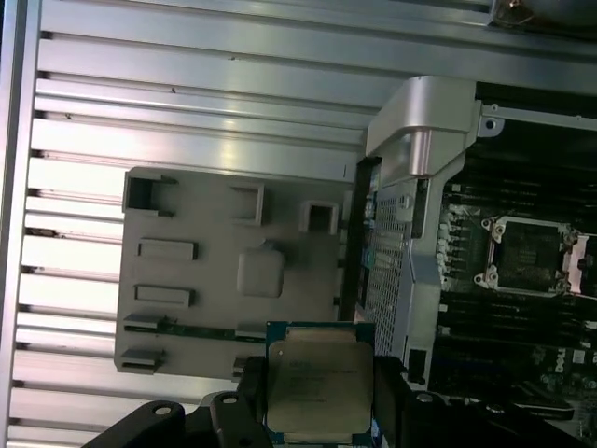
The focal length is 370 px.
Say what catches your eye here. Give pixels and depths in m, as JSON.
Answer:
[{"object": "holder block", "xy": [215, 271], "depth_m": 0.370}, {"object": "bare processor socket", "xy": [527, 256], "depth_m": 0.367}, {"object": "cpu", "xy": [319, 391], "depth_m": 0.149}]

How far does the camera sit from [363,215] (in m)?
0.36

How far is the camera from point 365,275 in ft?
1.12

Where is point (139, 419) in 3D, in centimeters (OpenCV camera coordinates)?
(-4.2, 5.0, 9.7)

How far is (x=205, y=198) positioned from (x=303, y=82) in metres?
0.15

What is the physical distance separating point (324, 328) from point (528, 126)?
0.18 m

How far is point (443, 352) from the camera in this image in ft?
1.21

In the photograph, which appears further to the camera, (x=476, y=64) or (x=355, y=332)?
(x=476, y=64)

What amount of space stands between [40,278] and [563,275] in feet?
1.74

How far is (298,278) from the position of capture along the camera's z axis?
14.71 inches

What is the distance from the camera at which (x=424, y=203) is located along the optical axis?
0.23 metres

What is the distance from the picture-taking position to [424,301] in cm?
21.3

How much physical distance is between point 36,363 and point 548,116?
0.49m

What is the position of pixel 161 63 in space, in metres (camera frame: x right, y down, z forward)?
(-0.136, -0.167, 0.369)

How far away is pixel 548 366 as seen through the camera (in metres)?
0.37

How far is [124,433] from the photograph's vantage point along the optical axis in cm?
9.1

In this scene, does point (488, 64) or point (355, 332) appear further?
point (488, 64)
